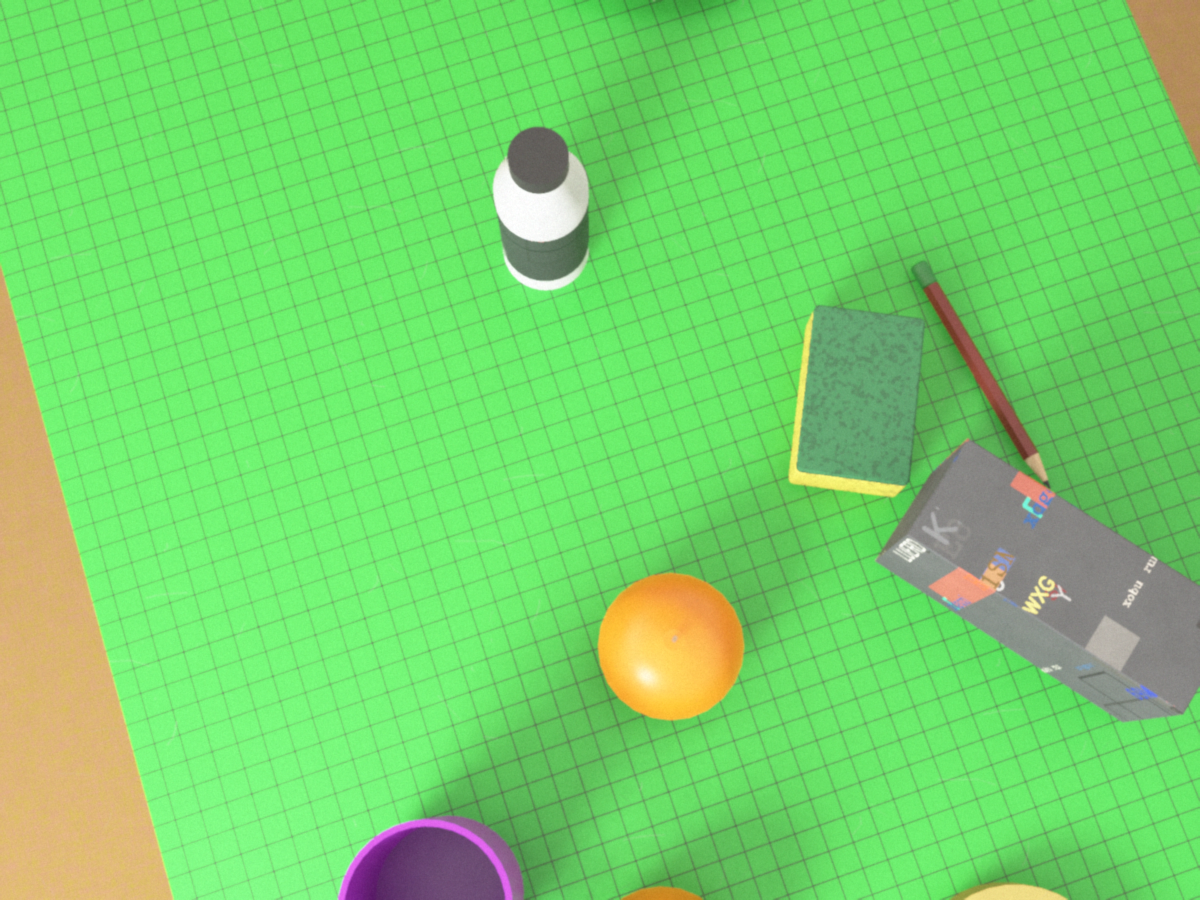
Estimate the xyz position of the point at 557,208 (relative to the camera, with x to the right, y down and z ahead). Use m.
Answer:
(-0.021, -0.121, 0.792)

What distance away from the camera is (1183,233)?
90.4 cm

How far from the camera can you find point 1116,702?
2.675 ft

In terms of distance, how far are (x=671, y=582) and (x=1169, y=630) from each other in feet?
0.796

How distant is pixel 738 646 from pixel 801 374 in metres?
0.165

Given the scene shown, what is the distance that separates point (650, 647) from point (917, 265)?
27.3cm

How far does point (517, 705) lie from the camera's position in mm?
847

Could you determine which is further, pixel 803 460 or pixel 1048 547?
pixel 803 460

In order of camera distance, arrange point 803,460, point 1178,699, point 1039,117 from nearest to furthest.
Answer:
point 1178,699 < point 803,460 < point 1039,117

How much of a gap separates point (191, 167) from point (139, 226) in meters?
0.045

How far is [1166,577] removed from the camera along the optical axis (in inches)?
30.36

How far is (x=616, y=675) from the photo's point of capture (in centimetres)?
79.8

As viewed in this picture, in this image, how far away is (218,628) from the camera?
0.855 m

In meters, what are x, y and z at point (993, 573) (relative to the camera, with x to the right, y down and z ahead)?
(0.191, 0.060, 0.771)

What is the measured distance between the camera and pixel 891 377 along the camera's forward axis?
84.6 cm

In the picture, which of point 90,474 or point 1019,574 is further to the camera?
point 90,474

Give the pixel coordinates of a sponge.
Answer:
(857,401)

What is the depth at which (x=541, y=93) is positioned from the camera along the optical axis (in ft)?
3.020

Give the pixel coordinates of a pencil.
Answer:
(979, 368)
